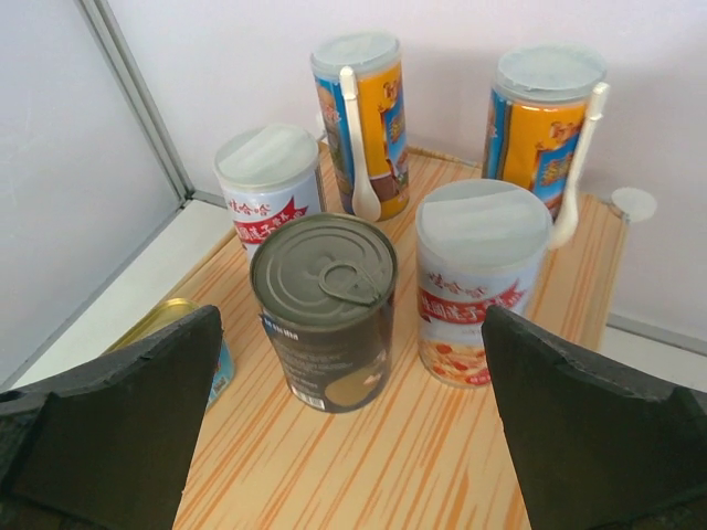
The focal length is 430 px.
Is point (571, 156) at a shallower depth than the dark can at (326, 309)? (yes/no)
No
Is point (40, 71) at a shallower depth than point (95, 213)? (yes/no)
Yes
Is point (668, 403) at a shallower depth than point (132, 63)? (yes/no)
Yes
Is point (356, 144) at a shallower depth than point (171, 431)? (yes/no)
No
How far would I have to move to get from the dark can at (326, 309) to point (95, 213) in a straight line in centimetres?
72.4cm
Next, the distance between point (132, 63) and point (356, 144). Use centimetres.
59.0cm
